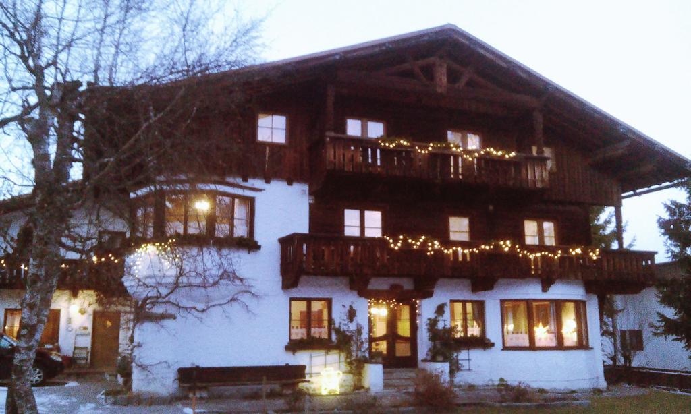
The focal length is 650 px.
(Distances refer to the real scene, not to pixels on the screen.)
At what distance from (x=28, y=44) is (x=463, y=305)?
14.5 m

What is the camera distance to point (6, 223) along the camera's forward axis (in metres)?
12.1

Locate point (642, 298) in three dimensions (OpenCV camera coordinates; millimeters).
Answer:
(12786, 3942, 28203)

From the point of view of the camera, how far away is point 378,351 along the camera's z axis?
19062mm

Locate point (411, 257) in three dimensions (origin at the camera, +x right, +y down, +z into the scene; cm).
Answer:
(195, 148, 1920)

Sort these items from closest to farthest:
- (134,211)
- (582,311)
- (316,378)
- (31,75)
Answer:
(31,75)
(134,211)
(316,378)
(582,311)

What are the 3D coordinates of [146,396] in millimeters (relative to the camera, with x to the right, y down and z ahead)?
(-5022, 4800, 16531)

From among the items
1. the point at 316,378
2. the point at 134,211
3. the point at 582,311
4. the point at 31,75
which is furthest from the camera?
the point at 582,311

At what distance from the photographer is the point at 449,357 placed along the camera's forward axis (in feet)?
63.6

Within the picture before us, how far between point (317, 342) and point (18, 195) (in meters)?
9.36

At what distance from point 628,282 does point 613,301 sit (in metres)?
6.33

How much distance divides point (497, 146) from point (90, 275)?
47.7ft

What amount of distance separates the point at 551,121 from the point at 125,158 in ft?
51.3

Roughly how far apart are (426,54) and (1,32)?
13395 millimetres

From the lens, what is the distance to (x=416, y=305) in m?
20.5

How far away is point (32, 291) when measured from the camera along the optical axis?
1162cm

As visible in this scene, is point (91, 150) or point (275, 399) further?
point (275, 399)

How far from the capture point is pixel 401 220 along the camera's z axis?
68.7 ft

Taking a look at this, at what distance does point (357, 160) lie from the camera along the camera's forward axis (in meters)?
18.8

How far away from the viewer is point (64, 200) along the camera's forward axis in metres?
11.7

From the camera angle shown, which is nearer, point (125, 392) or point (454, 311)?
point (125, 392)

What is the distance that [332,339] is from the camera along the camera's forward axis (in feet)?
62.0

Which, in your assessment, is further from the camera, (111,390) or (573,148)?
(573,148)
